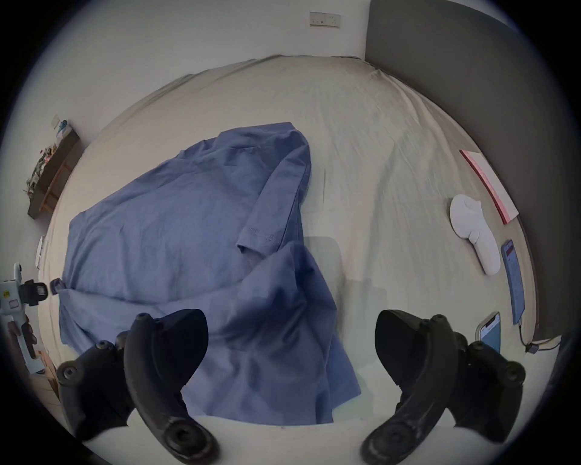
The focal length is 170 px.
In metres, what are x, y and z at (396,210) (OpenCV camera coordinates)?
(0.135, -0.028, 0.193)

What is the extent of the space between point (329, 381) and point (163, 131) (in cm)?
57.8

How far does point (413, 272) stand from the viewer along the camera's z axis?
0.16 metres

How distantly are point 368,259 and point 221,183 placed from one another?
19.5 cm

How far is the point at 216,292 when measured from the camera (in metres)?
0.16

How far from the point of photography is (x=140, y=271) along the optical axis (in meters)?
0.17

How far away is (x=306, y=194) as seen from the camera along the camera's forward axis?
20.5 centimetres

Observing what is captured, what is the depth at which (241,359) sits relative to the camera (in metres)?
0.13

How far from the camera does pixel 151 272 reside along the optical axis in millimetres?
170

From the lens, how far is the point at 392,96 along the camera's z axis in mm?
352

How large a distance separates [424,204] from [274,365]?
271mm

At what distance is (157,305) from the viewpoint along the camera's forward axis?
0.15 m

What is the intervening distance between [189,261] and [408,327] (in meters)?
0.21

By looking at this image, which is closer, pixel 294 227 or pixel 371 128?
pixel 294 227

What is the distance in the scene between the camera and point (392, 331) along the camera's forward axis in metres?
0.07

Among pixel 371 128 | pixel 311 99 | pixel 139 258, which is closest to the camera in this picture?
pixel 139 258

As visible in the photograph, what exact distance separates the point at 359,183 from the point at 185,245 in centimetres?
23.4

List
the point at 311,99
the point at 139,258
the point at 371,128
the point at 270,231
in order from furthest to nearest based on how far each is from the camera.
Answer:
1. the point at 311,99
2. the point at 371,128
3. the point at 139,258
4. the point at 270,231

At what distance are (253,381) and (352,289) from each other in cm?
13.3

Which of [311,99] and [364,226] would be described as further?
[311,99]

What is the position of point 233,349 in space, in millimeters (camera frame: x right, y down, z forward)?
(-55, 112, 136)

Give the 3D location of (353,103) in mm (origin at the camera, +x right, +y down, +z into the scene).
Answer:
(148, -303, 313)
